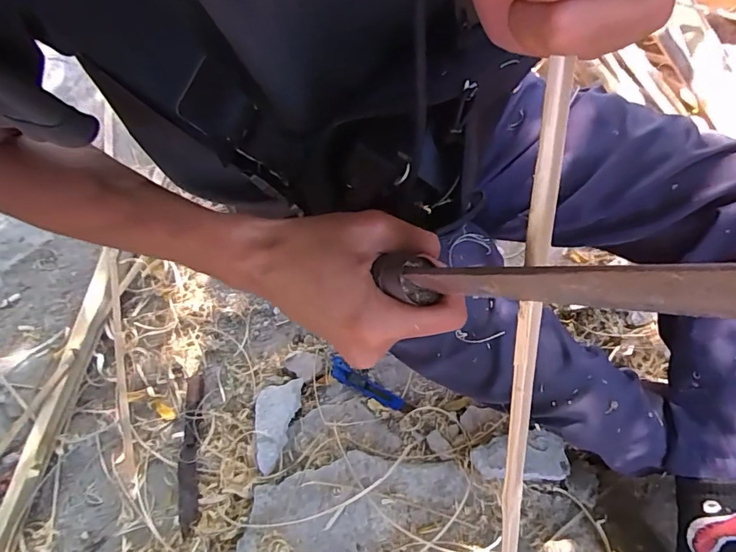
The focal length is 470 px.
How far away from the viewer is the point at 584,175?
548 mm

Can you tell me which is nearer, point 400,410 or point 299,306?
point 299,306

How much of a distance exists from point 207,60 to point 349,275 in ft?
0.457

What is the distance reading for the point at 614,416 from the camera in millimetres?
475

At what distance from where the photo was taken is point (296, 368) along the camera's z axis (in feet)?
2.637

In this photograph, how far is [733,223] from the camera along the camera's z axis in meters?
0.465

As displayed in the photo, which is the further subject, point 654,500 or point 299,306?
point 654,500

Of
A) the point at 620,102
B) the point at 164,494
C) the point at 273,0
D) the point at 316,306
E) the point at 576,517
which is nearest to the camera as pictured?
the point at 316,306

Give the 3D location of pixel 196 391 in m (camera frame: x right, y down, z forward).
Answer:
(-0.286, 0.198, 0.826)

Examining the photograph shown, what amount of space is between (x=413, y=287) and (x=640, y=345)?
2.296 ft

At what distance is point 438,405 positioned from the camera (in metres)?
0.761

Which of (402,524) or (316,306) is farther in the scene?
(402,524)

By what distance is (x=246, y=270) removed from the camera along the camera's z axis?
282 millimetres

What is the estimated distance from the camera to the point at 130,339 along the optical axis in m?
0.868

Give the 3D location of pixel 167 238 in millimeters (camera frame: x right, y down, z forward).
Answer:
(-120, -22, 300)

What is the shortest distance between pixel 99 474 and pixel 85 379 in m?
0.162

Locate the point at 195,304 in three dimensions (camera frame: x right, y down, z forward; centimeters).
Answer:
(-30.7, 5.4, 88.5)

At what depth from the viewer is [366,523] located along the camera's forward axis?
679 millimetres

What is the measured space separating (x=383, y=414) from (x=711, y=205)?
542mm

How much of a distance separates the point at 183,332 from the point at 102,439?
0.713ft

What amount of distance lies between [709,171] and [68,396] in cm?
101.3

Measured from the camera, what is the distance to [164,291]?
89.0cm

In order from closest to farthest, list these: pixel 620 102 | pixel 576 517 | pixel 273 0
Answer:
pixel 273 0, pixel 620 102, pixel 576 517
